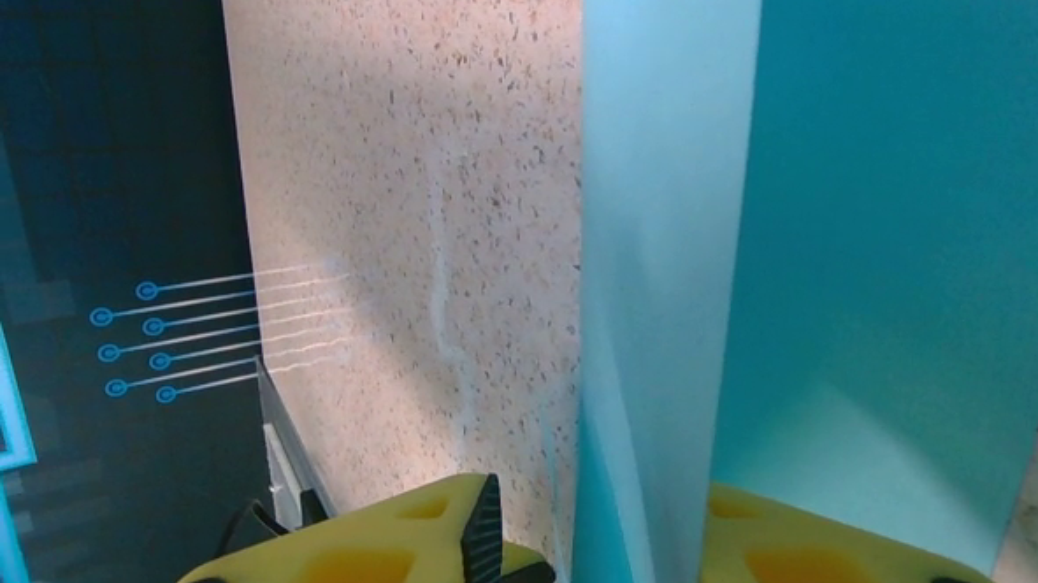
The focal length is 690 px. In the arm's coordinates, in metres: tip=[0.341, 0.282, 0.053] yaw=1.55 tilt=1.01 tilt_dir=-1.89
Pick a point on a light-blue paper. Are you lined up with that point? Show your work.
Light-blue paper: at (865, 304)
Going straight down, the gripper lands at: (792, 421)
Gap right in the picture ≈ 0.013 m
Gap up in the picture ≈ 0.023 m
Picture right, in the arm's axes = (cos(yaw), sin(yaw)) = (cos(1.55), sin(1.55)) = (0.021, 1.000)
Picture up, in the arm's axes = (-sin(yaw), cos(yaw)) = (-1.000, 0.021)
Move = gap right × picture right + gap up × picture up = 0.013 × (0.021, 1.000) + 0.023 × (-1.000, 0.021) = (-0.023, 0.013) m
New position = tip + move = (0.341, 0.282) + (-0.023, 0.013) = (0.318, 0.295) m
Distance to move = √((-0.023)² + 0.013²) = 0.026 m
Lined up (within 0.02 m)? 0.026 ≥ 0.02, so no
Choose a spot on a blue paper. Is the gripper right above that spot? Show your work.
Blue paper: at (938, 111)
Going straight down, the gripper lands at: (792, 421)
Gap right in the picture ≈ 0.021 m
Gap up in the picture ≈ 0.051 m
Picture right, in the arm's axes = (cos(yaw), sin(yaw)) = (cos(1.55), sin(1.55)) = (0.021, 1.000)
Picture up, in the arm's axes = (-sin(yaw), cos(yaw)) = (-1.000, 0.021)
Move = gap right × picture right + gap up × picture up = 0.021 × (0.021, 1.000) + 0.051 × (-1.000, 0.021) = (-0.051, 0.022) m
New position = tip + move = (0.341, 0.282) + (-0.051, 0.022) = (0.290, 0.304) m
Distance to move = √((-0.051)² + 0.022²) = 0.056 m
Lined up (within 0.02 m)? 0.056 ≥ 0.02, so no
